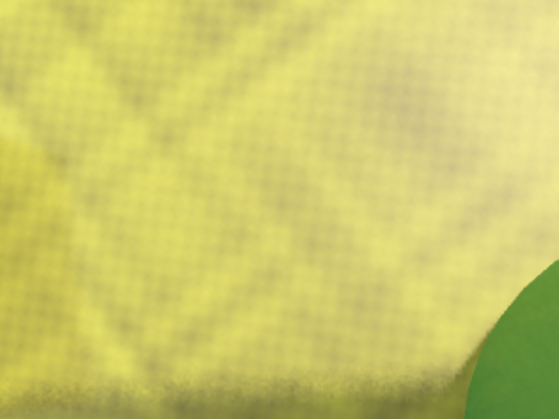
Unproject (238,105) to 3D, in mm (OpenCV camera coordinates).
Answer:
(-5, -12, 125)

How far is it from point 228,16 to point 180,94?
0.011 metres

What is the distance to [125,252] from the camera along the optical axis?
12.5 centimetres

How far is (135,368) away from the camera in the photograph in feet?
0.405

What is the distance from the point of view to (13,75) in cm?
12.9

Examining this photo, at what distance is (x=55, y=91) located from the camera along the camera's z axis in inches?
5.04

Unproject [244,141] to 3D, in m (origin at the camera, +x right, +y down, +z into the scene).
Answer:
(-0.004, -0.008, 0.125)

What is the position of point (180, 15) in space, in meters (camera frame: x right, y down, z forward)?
(-0.012, -0.023, 0.127)

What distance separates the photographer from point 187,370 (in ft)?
0.403

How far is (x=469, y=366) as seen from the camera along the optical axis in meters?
0.119

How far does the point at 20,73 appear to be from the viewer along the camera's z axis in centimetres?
12.9

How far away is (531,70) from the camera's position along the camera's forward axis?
0.122m

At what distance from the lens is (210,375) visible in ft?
0.402
